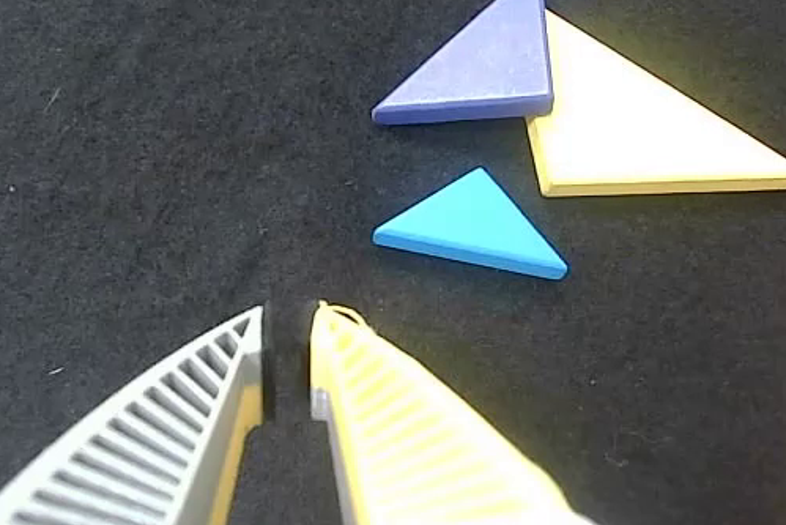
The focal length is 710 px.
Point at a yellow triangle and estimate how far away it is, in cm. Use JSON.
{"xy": [635, 131], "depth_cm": 19.3}
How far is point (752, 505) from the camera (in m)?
0.160
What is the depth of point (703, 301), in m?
0.181
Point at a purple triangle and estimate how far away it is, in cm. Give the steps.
Position in the image: (478, 68)
Endpoints: (451, 37), (521, 116)
Size in pixels = sqrt((521 - 451)^2 + (116 - 37)^2) = 106 px
Real size ≈ 3.0 cm
Depth = focal length * real size / size in pixels = 710 * 3.0 / 106 = 20.1 cm
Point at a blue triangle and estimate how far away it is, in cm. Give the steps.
Position in the image: (470, 226)
Endpoints: (467, 263), (486, 171)
Size in pixels = sqrt((486 - 467)^2 + (263 - 171)^2) = 94 px
Real size ≈ 2.5 cm
Depth = focal length * real size / size in pixels = 710 * 2.5 / 94 = 18.9 cm
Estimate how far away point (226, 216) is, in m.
0.192
